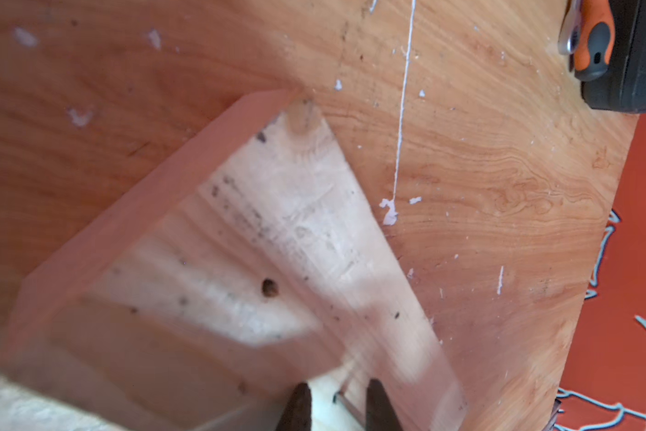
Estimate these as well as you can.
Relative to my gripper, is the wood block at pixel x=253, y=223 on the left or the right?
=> It's left for the wood block at pixel x=253, y=223.
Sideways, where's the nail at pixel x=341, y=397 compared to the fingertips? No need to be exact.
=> Close to 2 mm to the right.
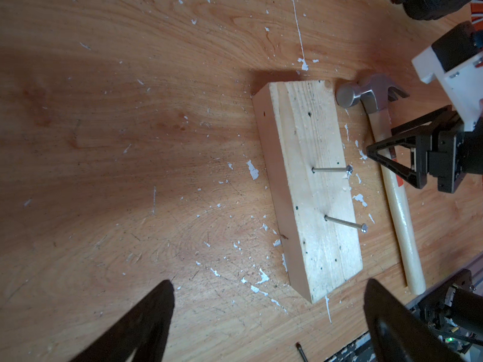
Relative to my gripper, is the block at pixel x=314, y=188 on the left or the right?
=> It's right for the block at pixel x=314, y=188.
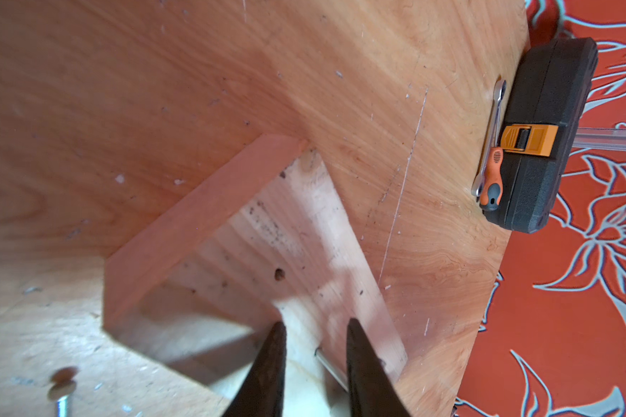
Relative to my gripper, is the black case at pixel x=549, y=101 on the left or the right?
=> It's right for the black case at pixel x=549, y=101.
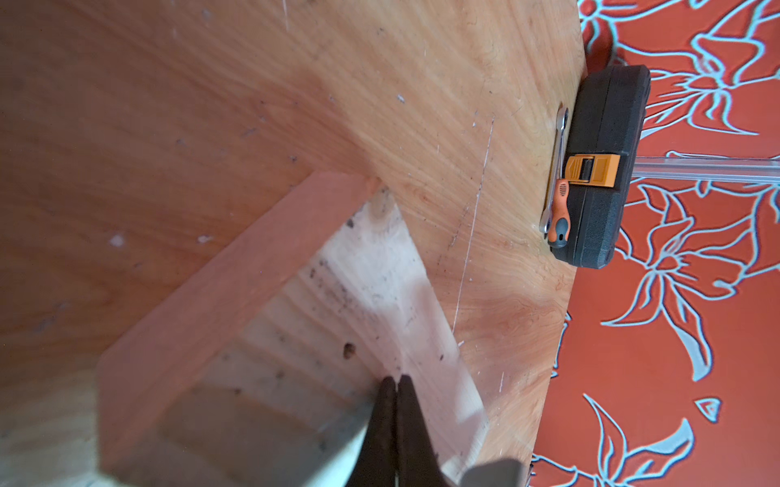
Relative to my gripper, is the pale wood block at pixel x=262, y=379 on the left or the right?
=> It's left for the pale wood block at pixel x=262, y=379.
